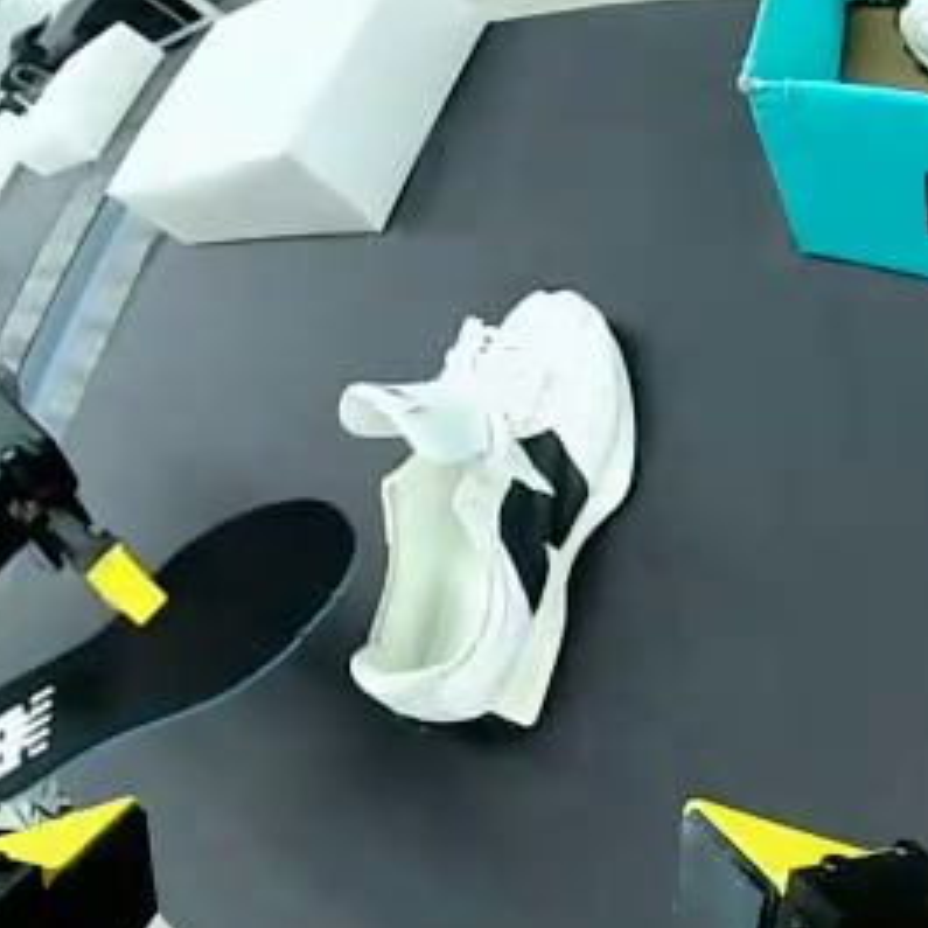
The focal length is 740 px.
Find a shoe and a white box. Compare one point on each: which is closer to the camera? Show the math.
Shoe: at (523, 428), depth ~ 41.9 cm
White box: at (288, 124), depth ~ 55.4 cm
Depths: 41.9 < 55.4
Closer to the camera: shoe
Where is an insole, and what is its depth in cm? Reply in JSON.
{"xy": [250, 586], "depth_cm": 38.3}
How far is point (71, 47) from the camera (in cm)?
248.4
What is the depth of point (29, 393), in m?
1.213
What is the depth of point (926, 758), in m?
0.307
